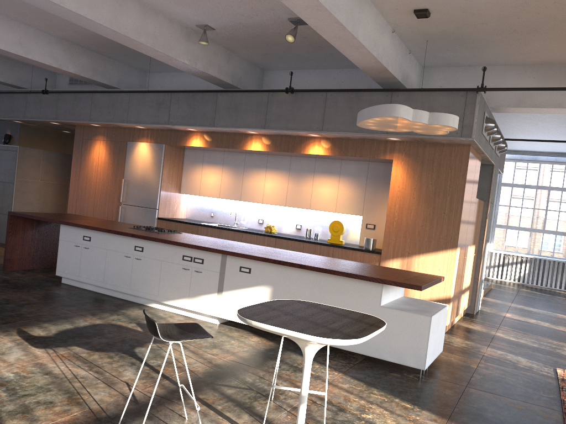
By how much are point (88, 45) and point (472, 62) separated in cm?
650

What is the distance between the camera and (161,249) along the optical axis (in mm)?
6507

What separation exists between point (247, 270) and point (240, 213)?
3655mm

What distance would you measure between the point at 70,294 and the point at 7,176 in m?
5.40

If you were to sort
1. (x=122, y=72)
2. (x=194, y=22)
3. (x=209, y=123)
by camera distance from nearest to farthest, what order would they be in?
(x=194, y=22)
(x=209, y=123)
(x=122, y=72)

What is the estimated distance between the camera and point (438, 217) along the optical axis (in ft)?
22.8

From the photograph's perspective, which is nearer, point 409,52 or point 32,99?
point 409,52

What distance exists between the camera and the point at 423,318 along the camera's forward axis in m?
4.93

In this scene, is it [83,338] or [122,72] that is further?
[122,72]

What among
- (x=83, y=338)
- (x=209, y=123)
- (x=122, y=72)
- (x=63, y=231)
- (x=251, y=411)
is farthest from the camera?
(x=122, y=72)

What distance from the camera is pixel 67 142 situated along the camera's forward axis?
1174 cm

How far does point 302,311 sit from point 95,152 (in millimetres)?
8456

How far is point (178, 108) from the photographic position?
27.9ft

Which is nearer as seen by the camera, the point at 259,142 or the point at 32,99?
the point at 259,142

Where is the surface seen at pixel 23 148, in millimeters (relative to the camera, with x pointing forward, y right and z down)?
(10606, -6076, -1603)

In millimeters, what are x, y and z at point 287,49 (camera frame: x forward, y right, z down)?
(7558, -252, -2679)

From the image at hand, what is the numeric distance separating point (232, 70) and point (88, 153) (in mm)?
4058

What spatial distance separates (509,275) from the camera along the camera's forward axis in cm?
1479

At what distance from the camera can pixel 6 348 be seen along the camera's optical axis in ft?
14.7

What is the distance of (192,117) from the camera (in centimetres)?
838

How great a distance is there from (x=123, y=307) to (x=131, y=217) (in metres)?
3.50

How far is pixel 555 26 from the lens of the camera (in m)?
5.57

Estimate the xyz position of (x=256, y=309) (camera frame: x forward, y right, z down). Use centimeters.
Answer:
(304, -30, 54)
